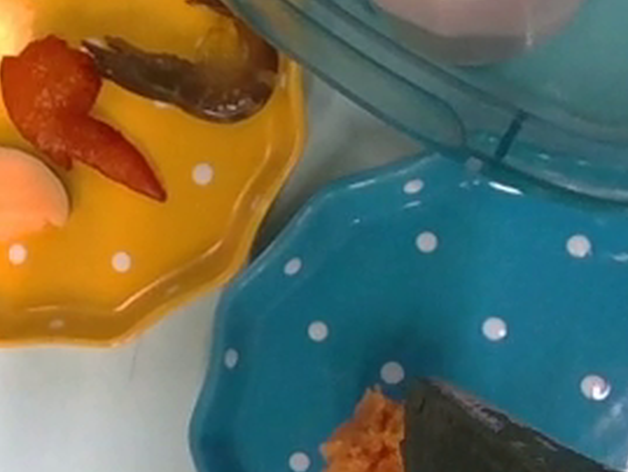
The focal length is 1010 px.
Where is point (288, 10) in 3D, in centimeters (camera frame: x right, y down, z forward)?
(-0.9, -6.6, 30.4)

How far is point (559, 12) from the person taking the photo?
31.0cm

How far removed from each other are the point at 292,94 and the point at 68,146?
0.087 meters

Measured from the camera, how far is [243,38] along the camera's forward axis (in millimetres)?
372

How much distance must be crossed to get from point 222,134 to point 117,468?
0.441ft

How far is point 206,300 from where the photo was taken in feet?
1.253

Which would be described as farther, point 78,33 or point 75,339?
point 78,33

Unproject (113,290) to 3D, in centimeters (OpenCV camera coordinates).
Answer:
(-7.7, 2.1, 37.7)

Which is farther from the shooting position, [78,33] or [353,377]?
[78,33]

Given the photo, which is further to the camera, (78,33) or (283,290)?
(78,33)

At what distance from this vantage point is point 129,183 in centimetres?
37.5

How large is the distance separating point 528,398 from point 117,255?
154 millimetres

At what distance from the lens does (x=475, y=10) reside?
0.279m

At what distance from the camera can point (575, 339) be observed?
1.158 ft

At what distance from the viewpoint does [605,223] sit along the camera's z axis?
35.5 cm

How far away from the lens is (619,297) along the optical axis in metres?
0.352

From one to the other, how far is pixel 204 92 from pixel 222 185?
0.035 m

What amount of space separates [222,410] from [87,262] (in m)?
0.079

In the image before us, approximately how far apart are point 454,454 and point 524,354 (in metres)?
0.228

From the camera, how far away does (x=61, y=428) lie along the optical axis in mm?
385

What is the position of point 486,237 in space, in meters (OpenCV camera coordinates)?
(0.056, 0.001, 0.360)
